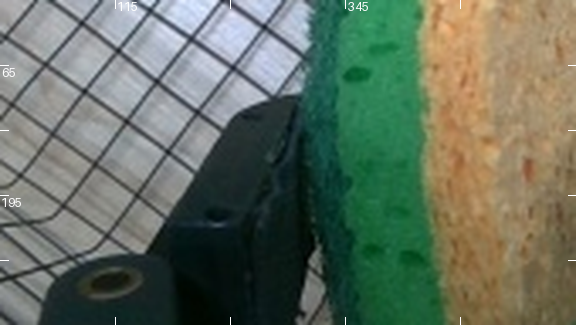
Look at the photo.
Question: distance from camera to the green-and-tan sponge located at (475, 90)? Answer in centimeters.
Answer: 7.9 centimetres

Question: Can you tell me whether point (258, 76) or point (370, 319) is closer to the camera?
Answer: Point (370, 319)

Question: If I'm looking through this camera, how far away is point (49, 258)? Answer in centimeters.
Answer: 19.0 centimetres

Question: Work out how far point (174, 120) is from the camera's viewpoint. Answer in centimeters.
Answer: 18.9 centimetres

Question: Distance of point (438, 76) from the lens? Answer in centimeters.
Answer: 8.1 centimetres

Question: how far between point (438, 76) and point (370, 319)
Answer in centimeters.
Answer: 3.1 centimetres

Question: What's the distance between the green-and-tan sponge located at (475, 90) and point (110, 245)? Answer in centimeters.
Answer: 12.8 centimetres

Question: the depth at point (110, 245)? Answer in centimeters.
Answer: 18.7 centimetres

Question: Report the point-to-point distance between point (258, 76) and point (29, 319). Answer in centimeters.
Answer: 7.9 centimetres

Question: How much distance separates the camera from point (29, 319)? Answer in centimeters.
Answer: 19.0 centimetres

